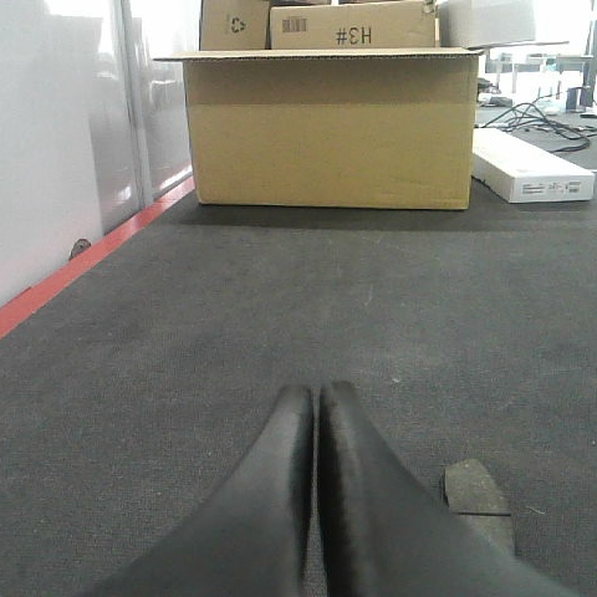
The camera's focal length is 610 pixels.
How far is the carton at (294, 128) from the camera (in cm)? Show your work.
Physical span ≈ 44.3 cm
Edges: (189, 128), (473, 128)
Apparent span = 473 - 189 = 284 px
Depth = focal length × physical span / apparent span = 610 × 44.3 / 284 = 95.2 cm
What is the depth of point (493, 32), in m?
0.828
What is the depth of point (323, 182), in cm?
99.1
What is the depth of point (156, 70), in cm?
117.1
